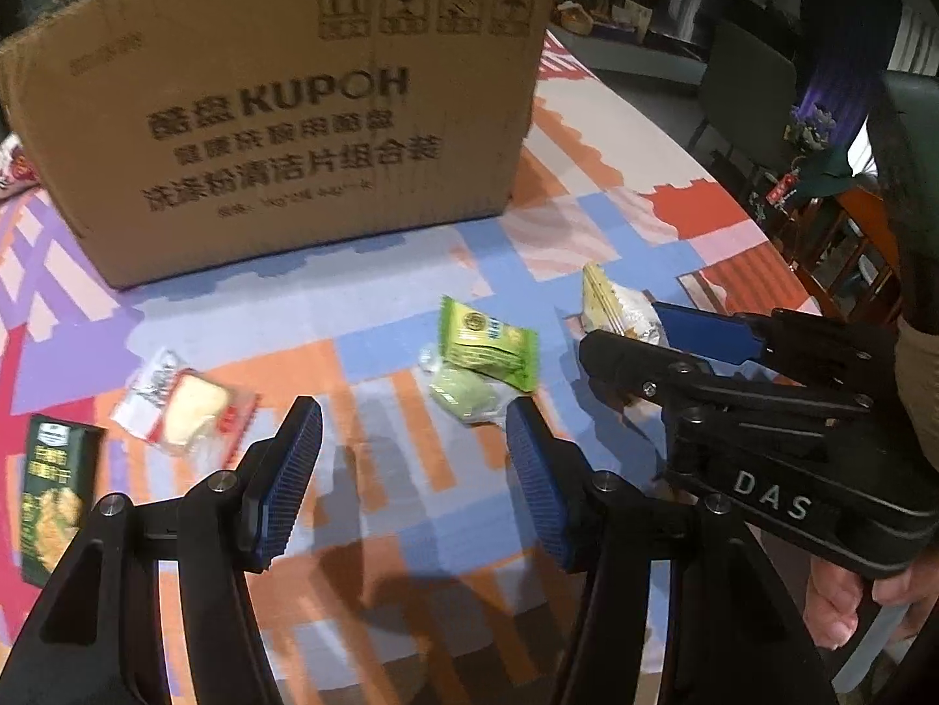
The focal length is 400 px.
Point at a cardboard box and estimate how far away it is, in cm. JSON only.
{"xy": [254, 99], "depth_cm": 12.6}
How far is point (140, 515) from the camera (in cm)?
6.2
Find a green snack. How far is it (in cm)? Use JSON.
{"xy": [475, 340], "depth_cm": 15.7}
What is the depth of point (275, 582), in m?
0.11
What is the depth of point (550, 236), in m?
0.22
